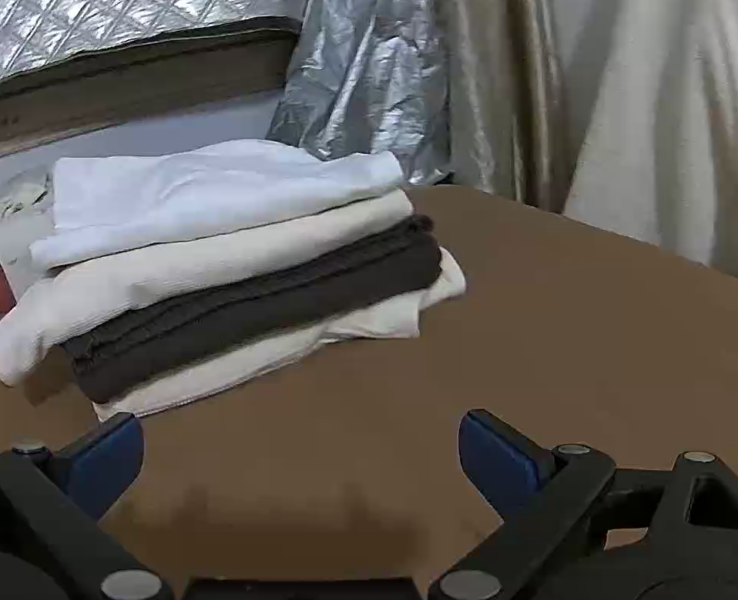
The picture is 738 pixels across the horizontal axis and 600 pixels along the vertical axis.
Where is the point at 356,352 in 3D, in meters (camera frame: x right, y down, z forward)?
(-0.010, 0.043, 0.478)

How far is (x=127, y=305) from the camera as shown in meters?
0.438

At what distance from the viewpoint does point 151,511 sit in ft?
1.074

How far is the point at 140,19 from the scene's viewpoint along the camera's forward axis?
0.853 meters

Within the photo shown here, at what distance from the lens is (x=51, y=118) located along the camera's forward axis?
934 mm

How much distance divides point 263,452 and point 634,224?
2.043 ft

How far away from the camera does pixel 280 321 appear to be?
18.91 inches

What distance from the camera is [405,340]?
1.585 ft

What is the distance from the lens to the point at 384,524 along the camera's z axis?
310 millimetres

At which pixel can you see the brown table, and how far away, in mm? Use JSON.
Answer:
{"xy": [577, 372], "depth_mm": 413}

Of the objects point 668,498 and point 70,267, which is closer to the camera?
point 668,498

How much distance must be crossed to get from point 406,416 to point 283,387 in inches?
4.05

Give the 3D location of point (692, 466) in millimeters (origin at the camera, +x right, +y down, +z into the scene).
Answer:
(56, 28, 87)

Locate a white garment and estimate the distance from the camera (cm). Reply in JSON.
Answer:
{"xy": [223, 187], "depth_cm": 47.5}

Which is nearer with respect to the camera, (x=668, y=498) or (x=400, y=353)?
(x=668, y=498)

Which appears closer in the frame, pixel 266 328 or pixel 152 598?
pixel 152 598

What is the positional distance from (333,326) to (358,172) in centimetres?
13.9

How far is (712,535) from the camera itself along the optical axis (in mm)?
65

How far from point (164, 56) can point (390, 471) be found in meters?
0.948
